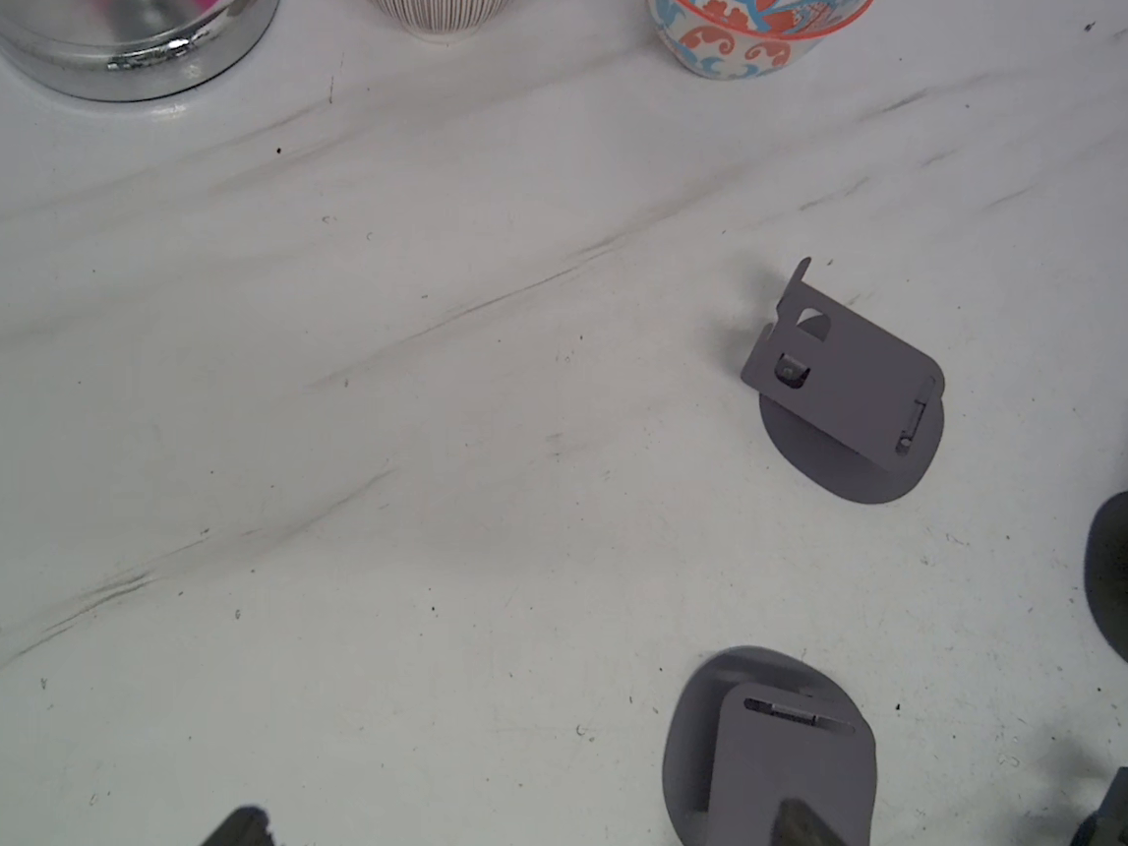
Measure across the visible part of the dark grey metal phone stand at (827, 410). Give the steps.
True size ≈ 6.8 cm
Edge pixels: (787, 460), (890, 334)
Size in the image = √((890 − 787)² + (460 − 334)²) = 163 px
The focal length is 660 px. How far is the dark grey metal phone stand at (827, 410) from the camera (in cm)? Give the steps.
Distance = focal length × true size / size in the image = 660 × 6.8 / 163 = 27.5 cm
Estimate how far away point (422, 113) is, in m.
0.323
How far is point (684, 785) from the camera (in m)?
0.242
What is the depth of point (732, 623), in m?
0.268
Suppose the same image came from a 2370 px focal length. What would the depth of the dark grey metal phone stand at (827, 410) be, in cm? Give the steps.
Distance = focal length × true size / size in the image = 2370 × 6.8 / 163 = 98.9 cm
